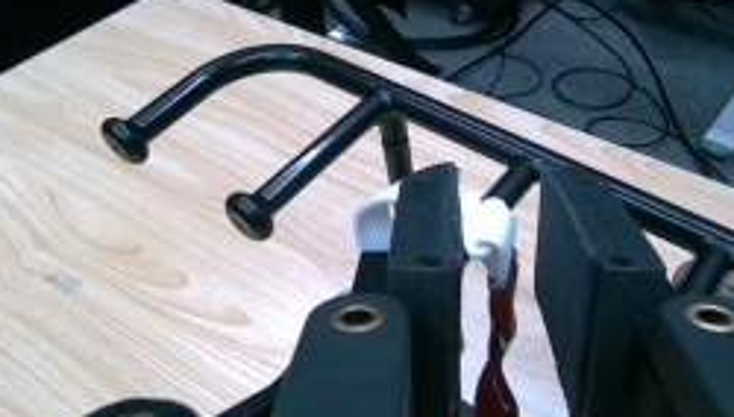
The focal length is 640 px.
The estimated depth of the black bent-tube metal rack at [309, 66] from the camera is 7.1 inches.
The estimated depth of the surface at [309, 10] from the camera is 61.1 inches.
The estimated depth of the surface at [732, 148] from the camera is 47.8 inches.
